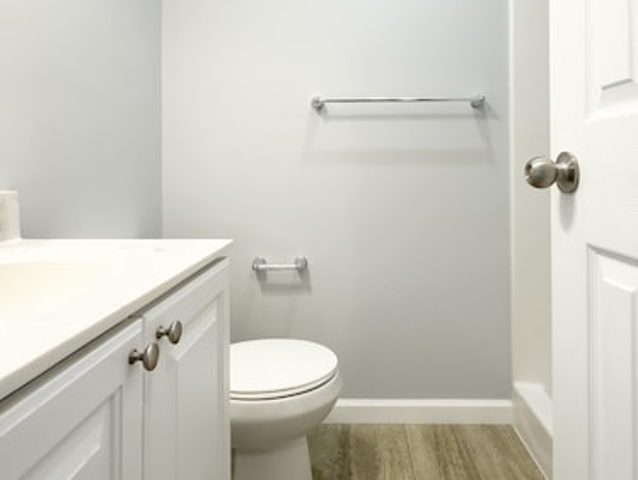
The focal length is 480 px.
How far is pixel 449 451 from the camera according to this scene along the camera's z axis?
5.48 ft

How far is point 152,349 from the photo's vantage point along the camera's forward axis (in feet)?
2.04

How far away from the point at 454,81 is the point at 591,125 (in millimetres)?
1190

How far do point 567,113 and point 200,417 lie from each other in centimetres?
77

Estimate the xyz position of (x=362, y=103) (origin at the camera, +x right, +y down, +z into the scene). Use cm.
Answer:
(17, -51, 173)

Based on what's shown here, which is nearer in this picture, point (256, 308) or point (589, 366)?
point (589, 366)

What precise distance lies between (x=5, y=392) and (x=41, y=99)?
1.00 metres

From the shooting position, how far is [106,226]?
1.48 meters

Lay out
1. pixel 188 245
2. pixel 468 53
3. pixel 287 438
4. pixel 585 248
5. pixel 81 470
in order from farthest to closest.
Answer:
1. pixel 468 53
2. pixel 287 438
3. pixel 188 245
4. pixel 585 248
5. pixel 81 470

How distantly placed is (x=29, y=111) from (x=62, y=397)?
92 centimetres

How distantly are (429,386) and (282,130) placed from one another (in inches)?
43.8

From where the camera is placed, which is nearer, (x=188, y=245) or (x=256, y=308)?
(x=188, y=245)

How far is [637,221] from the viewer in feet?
1.68

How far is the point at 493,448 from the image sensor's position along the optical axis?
1.68 meters

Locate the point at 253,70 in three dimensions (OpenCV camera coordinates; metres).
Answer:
(-0.24, -0.64, 1.76)

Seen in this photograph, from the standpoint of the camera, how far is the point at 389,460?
163 cm

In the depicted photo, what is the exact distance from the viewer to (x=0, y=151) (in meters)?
1.06

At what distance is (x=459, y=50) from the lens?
1688mm

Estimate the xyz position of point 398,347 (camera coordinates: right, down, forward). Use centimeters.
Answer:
(31, 40, 185)

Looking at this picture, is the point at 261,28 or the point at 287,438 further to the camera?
the point at 261,28

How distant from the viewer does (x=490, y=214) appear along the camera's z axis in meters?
1.75

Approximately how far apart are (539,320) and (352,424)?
2.63 ft

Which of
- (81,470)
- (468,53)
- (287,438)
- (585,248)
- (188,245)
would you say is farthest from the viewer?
(468,53)
